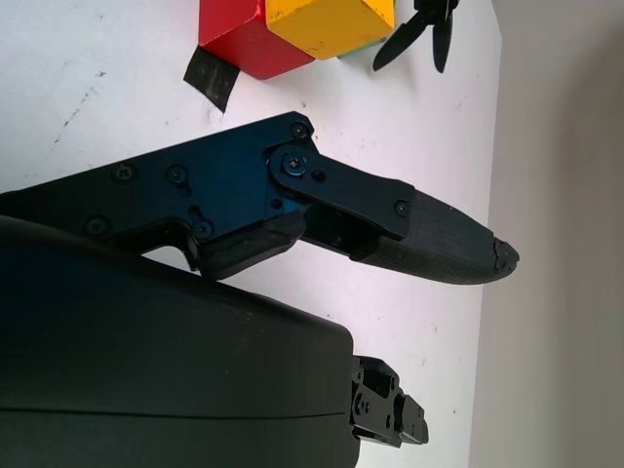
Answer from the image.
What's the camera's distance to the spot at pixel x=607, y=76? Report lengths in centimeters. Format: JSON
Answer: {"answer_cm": 88.3}
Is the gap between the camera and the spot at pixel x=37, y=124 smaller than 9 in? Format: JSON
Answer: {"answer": true}
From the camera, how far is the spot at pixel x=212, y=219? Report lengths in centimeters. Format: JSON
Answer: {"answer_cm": 7.7}
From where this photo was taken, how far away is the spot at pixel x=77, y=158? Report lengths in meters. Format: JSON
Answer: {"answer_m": 0.159}
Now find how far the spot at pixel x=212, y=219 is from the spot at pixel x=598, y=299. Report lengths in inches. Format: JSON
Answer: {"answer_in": 33.9}
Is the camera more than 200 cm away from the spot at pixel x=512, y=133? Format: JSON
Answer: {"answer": false}
